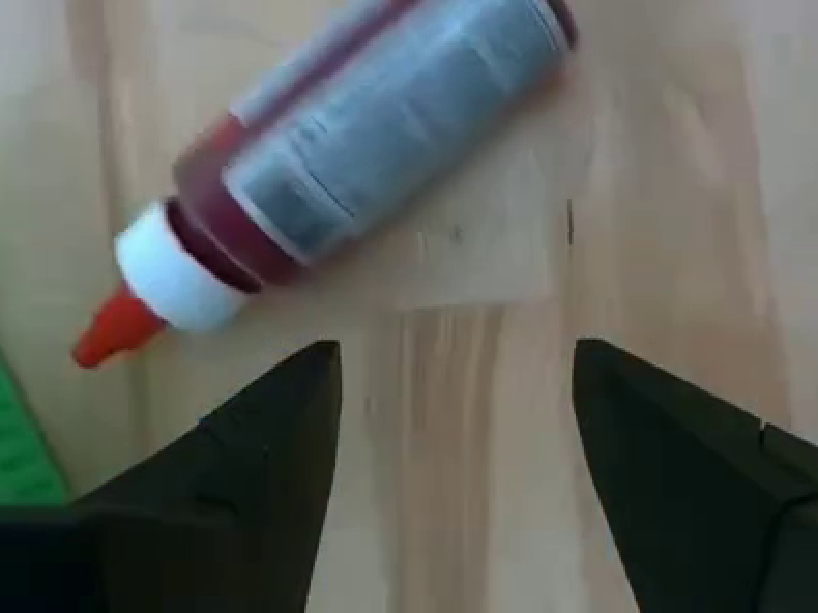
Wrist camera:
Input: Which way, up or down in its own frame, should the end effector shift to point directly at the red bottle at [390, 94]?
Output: up
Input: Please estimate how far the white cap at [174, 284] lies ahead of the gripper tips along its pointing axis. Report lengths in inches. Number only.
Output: 0.8
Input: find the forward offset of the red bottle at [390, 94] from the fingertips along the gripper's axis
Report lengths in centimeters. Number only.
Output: 2.3
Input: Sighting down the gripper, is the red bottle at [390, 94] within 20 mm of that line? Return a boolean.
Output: false
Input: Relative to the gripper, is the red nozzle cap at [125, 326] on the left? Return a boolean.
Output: true
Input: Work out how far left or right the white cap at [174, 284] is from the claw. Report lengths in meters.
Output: left by 0.053
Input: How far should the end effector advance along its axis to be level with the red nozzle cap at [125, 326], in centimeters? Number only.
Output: 2.9
